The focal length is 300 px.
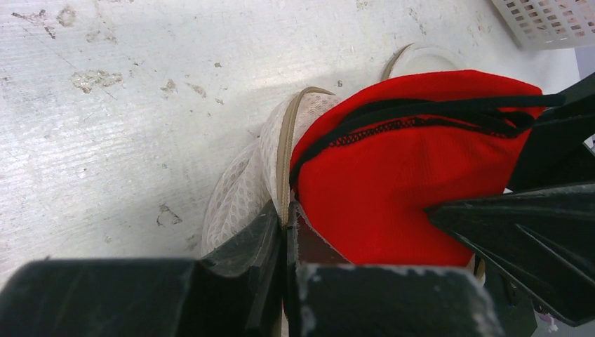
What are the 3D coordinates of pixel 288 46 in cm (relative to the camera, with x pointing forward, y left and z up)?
(21.1, 0.5, 8.8)

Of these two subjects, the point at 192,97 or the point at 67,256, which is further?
the point at 192,97

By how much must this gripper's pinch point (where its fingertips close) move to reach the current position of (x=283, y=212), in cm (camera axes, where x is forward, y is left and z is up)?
(-3.1, 0.0, 0.1)

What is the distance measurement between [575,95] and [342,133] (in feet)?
0.49

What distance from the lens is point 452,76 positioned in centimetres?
14.5

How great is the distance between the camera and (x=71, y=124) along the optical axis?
14.8 centimetres

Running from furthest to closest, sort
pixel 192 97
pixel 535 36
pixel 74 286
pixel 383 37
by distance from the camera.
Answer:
1. pixel 535 36
2. pixel 383 37
3. pixel 192 97
4. pixel 74 286

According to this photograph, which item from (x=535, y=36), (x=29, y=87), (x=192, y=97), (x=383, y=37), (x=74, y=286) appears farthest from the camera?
(x=535, y=36)

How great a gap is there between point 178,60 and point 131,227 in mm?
97

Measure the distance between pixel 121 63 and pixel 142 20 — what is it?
0.091 ft

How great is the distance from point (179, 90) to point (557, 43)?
41.3 centimetres

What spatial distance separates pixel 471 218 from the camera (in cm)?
14.5

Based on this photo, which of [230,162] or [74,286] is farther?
[230,162]

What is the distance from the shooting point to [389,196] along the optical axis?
6.11 inches

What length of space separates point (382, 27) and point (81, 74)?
224 millimetres

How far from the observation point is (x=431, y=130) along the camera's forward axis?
14.5 centimetres

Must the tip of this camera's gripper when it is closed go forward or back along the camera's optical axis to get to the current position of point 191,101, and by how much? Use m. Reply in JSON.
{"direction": "forward", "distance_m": 0.027}

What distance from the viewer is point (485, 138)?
0.472 ft

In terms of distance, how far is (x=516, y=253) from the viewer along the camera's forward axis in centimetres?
14.5

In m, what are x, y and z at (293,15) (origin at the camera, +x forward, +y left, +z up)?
(0.215, 0.002, 0.111)

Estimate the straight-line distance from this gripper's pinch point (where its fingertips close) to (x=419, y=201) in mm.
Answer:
69

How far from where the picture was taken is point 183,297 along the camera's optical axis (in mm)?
34

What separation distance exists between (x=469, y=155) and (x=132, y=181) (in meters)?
0.17

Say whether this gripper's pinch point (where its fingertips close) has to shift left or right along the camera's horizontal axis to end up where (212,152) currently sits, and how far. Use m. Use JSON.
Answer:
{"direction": "left", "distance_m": 0.045}

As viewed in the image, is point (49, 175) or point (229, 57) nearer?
point (49, 175)

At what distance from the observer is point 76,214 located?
14.7 centimetres

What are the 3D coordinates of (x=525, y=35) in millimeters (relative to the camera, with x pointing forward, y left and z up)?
(354, -271, 161)
